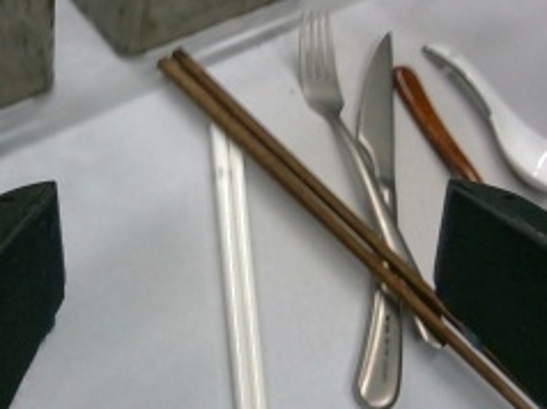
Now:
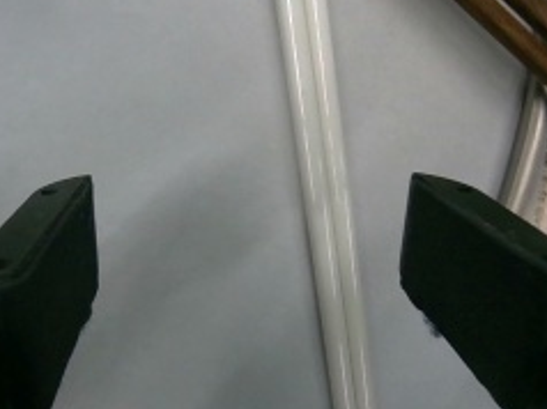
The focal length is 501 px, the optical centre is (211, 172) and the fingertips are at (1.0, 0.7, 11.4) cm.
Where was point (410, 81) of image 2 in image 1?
[299, 272]
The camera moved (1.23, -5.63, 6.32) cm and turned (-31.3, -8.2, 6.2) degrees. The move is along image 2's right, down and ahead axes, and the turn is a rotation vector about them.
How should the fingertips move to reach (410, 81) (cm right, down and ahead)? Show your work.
Match in image 1: (299, 272)
Lens distortion: small
With the camera's turn undone = (299, 272) rotated by (31.3, 8.2, -6.2) degrees = (379, -28)
Disparity in y = -28 - 81 = -109 px
Pixels from centre = -28 - 172 = -200 px
Depth = (focal length · move down - pixels from centre · move ahead) / disparity = (501 · (-5.63) - (-200) · 6.32) / (-109) = (-2820.63 - (-1264)) / (-109) = -1556.63 / (-109) = 14.3 cm
Right of the camera = (x - centre x) · depth / focal length = (410 - 211) · 14.3 / 501 = 5.7 cm
Down from the camera = (y - centre y) · depth / focal length = (81 - 172) · 14.3 / 501 = -2.6 cm
From the fingertips = (right, down, depth) - fingertips = (5.7, -2.6, 14.3) - (1.0, 0.7, 11.4) = (4.7, -3.3, 2.9) cm
Would the fingertips close on that exact spot? no
